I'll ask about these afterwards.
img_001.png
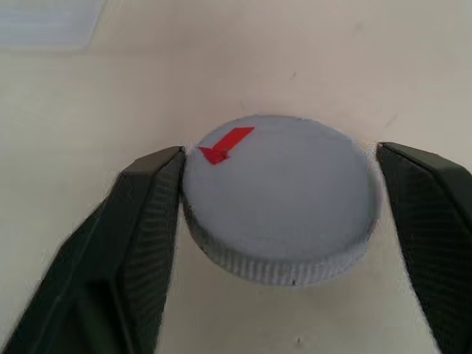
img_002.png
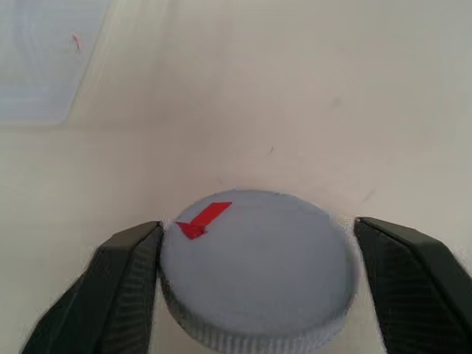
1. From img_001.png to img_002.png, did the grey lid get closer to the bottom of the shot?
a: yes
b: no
a: yes
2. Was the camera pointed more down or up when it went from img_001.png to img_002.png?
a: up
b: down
a: up
